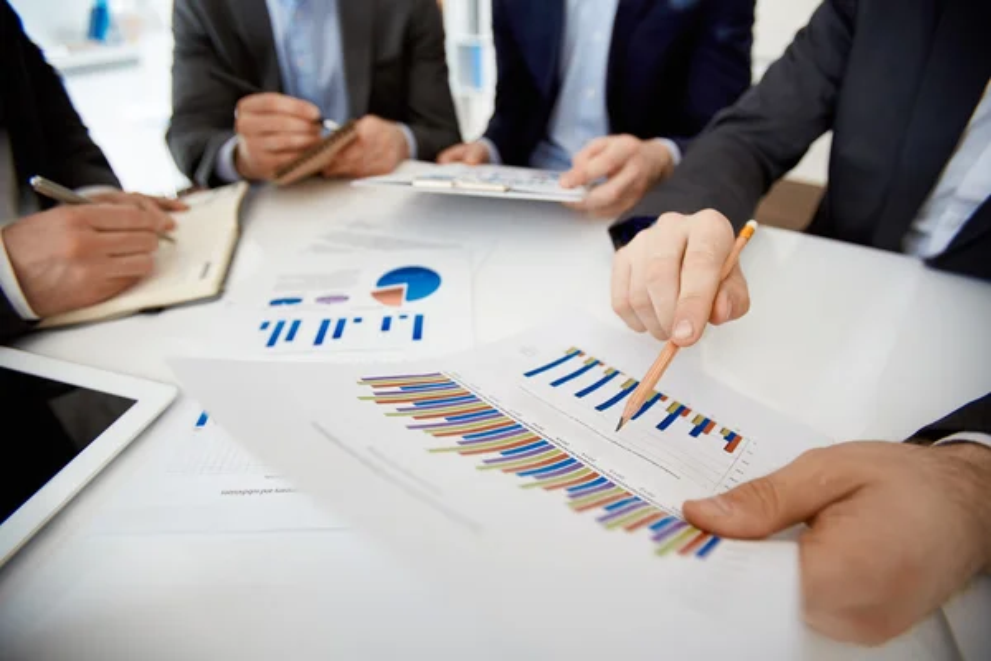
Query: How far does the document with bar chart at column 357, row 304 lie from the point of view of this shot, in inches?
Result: 20.8in.
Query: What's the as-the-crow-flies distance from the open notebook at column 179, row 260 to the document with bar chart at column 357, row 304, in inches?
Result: 8.1in.
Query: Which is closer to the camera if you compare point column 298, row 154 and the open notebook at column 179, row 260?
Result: The open notebook at column 179, row 260.
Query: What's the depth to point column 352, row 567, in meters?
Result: 0.326m.
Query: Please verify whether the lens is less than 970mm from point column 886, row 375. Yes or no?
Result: Yes.
